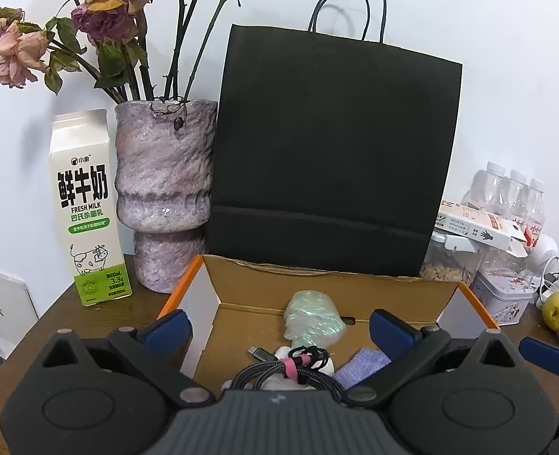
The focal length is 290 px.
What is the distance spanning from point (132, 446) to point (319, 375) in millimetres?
204

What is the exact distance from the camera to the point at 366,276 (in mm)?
308

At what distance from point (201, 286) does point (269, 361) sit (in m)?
0.11

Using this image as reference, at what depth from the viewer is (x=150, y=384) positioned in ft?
0.20

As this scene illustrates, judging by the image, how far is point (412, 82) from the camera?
0.24 meters

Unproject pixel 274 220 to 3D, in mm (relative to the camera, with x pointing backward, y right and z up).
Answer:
(-305, -5, 7)

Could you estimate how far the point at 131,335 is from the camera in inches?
3.45

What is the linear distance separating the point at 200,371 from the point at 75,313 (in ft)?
0.61

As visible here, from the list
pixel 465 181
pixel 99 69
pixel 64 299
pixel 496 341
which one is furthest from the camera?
pixel 465 181

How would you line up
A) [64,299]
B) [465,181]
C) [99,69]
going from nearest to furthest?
[99,69]
[64,299]
[465,181]

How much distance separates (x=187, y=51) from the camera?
0.33 m

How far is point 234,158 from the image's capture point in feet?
0.93

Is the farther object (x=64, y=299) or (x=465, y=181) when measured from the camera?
(x=465, y=181)

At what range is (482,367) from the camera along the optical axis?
0.189 feet

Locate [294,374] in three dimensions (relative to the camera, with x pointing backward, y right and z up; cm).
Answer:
(-21.4, 1.2, -12.1)

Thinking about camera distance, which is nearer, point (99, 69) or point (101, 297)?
point (99, 69)

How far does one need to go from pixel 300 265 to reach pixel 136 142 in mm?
224

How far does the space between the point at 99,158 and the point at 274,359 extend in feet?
0.88

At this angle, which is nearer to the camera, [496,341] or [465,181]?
[496,341]

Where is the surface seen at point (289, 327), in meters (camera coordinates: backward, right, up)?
(-0.268, 0.010, -0.098)

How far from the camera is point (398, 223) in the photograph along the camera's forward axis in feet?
0.97

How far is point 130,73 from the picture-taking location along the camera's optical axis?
0.24 meters

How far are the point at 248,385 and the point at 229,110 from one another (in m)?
0.25
